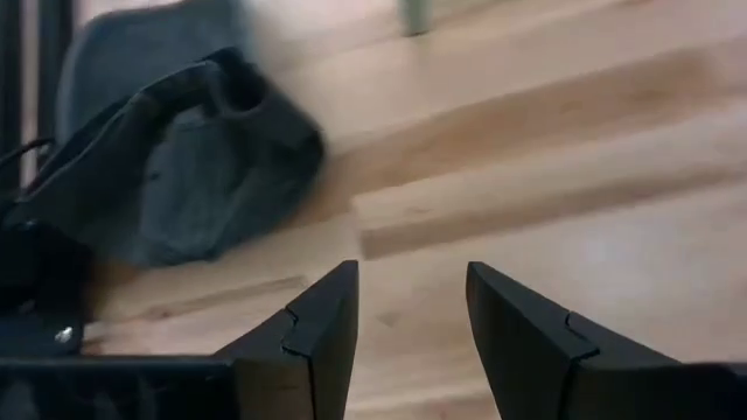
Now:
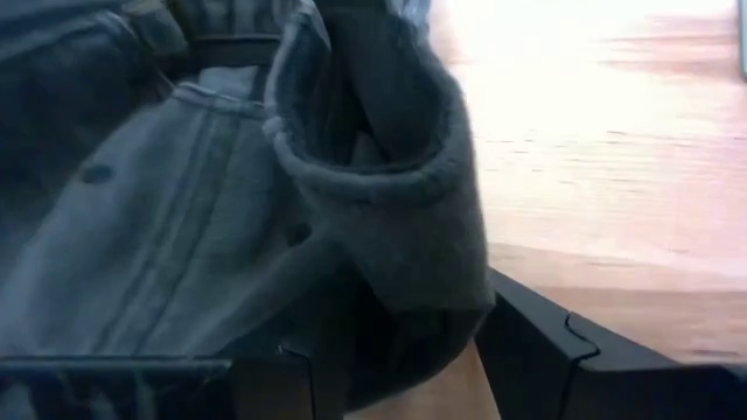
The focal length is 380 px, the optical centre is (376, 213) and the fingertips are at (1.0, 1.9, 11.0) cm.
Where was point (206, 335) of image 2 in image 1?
[226, 224]
